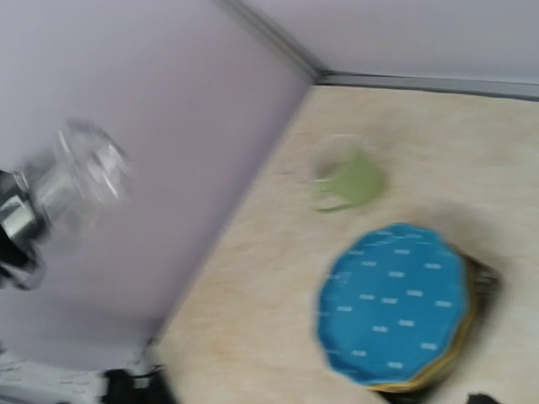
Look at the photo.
Between the pale green ceramic mug and the blue white-dotted scalloped plate at [393, 303], which is wider in real life?
The blue white-dotted scalloped plate.

Which is it in the photo: is the blue white-dotted scalloped plate at [393, 303] up or down from the pale green ceramic mug?
Down.

Camera stays still; the blue white-dotted scalloped plate at [393, 303] moves. Right or left to be horizontally centred?
Left.

